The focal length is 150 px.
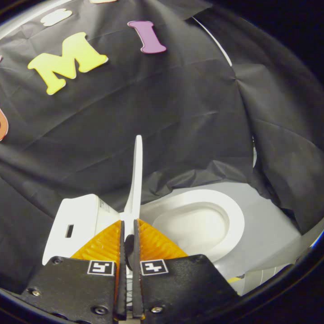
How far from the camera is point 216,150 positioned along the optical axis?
3.313 ft

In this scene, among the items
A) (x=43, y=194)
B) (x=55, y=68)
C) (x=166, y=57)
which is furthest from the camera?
(x=43, y=194)

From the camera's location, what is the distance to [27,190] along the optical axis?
79.8cm

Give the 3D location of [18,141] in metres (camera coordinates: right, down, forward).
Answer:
(-0.918, -0.170, 0.581)

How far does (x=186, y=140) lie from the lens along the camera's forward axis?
982 millimetres

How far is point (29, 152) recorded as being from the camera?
2.190ft

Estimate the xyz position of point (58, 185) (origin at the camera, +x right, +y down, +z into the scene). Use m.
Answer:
(-0.815, 0.217, 0.928)

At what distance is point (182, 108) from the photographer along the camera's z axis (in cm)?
82.4

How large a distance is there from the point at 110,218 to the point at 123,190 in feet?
2.13

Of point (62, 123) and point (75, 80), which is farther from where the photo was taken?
point (62, 123)

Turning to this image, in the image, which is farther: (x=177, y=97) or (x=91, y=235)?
(x=177, y=97)

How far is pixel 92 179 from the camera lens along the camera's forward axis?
3.257 ft

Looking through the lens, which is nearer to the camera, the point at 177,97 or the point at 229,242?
the point at 229,242

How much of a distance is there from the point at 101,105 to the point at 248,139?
0.96 m

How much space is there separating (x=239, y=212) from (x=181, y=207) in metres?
0.23

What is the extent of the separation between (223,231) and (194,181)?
74.7 cm

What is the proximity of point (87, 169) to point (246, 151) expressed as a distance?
116.0cm

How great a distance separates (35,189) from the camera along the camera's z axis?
85.3cm

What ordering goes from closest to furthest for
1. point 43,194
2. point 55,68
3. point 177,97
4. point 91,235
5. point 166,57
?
point 91,235
point 55,68
point 166,57
point 177,97
point 43,194

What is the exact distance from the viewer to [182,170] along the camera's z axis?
44.88 inches

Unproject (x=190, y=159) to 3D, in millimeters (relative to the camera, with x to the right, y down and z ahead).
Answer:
(217, -25, 1079)

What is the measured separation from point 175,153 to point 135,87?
586 mm

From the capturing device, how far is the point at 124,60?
1.763 ft
